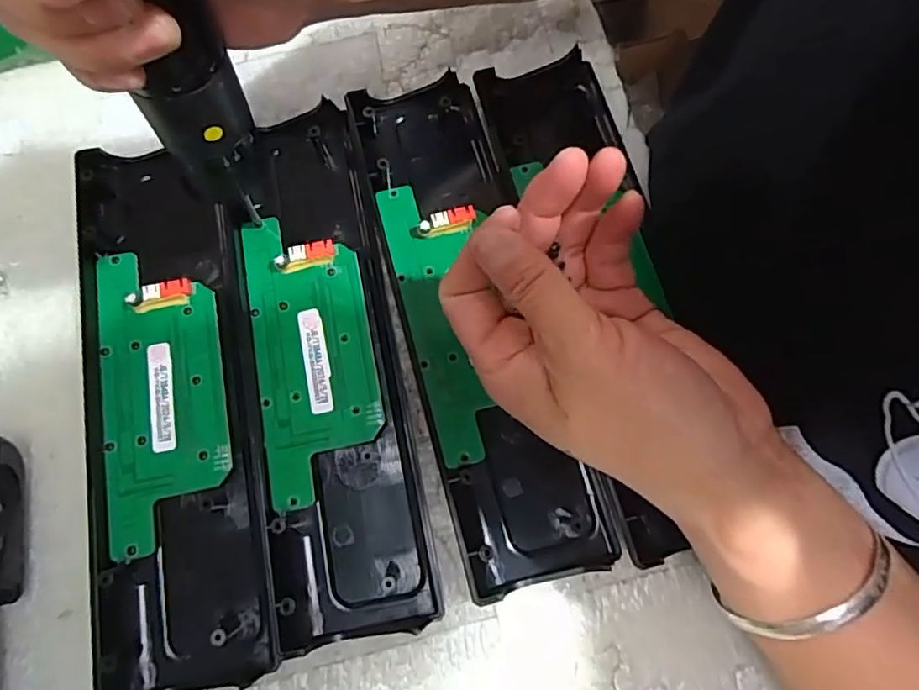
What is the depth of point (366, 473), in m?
0.27
